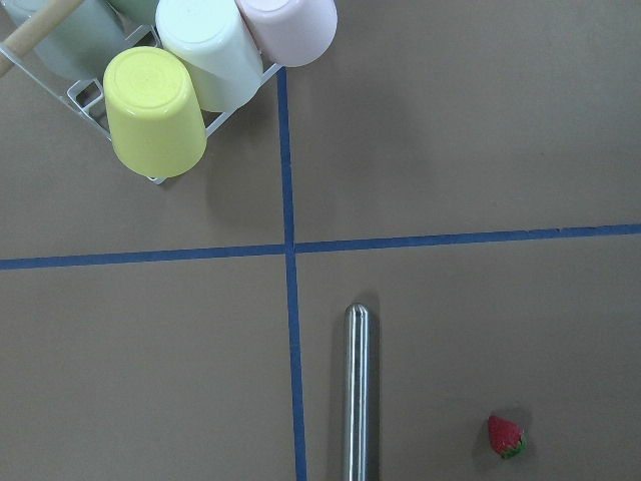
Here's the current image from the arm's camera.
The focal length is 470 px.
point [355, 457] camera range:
41.7 cm
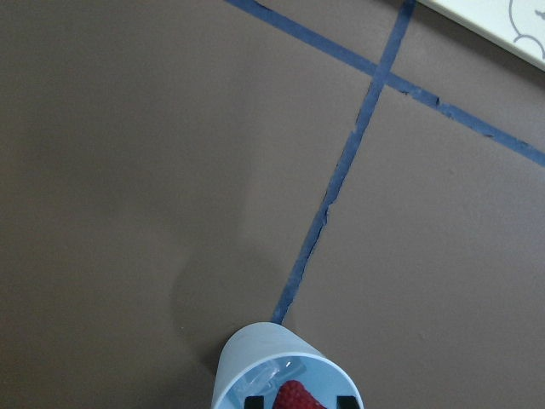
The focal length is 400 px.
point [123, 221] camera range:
25.3 cm
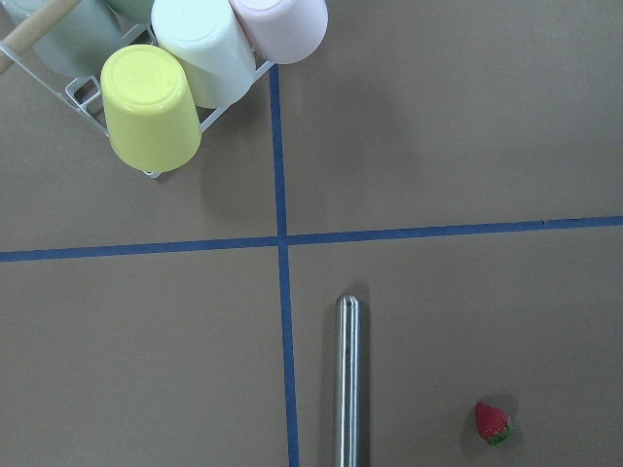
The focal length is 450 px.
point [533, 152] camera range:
46.8 cm
